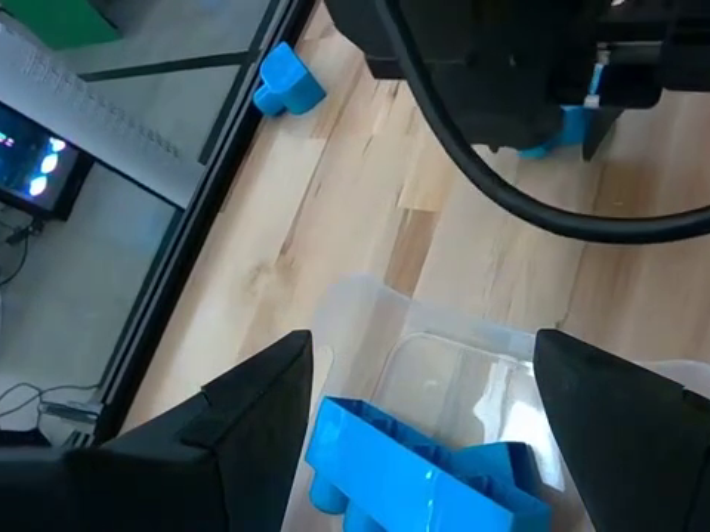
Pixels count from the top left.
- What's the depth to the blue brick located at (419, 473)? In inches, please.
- 8.3 inches.
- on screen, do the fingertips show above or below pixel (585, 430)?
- Above.
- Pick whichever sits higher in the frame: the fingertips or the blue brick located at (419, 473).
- The fingertips.
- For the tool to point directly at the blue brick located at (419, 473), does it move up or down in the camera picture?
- Down.
